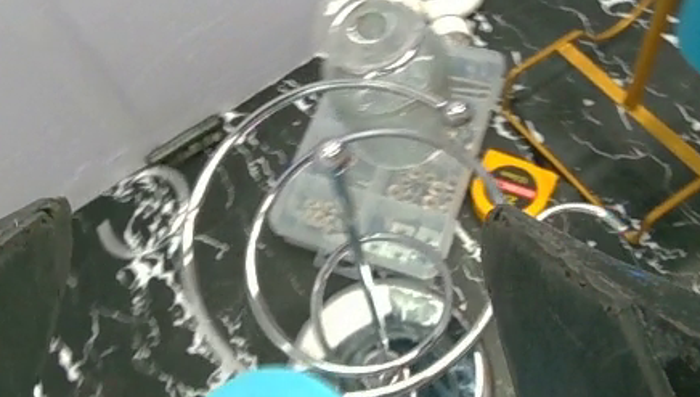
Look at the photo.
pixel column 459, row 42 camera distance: 0.603 metres
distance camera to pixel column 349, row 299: 0.527 metres
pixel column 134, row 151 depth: 0.613 metres
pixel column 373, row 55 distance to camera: 0.329 metres
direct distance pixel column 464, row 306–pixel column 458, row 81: 0.181 metres
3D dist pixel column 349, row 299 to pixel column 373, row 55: 0.244 metres
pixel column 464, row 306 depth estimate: 0.534 metres
